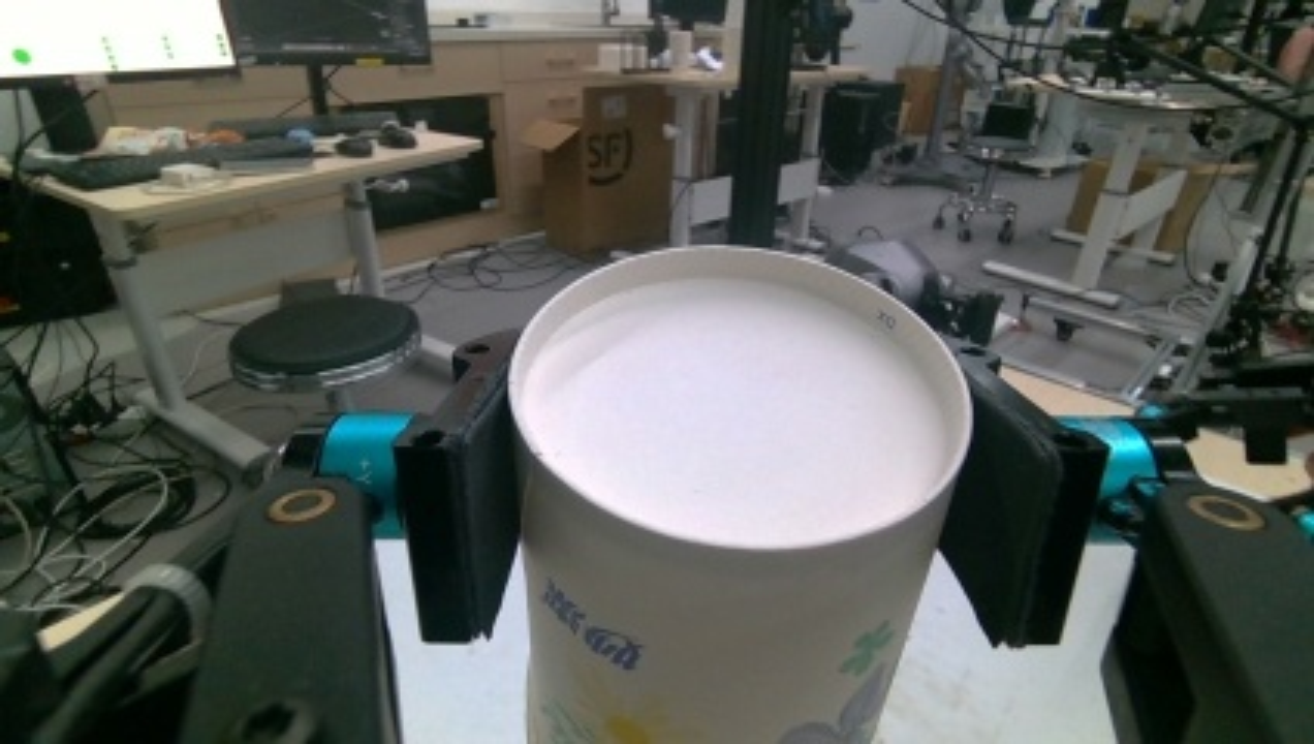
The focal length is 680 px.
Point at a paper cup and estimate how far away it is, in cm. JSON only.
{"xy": [742, 410], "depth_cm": 8.8}
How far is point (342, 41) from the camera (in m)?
1.652
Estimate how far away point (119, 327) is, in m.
2.121
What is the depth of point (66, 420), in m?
1.562
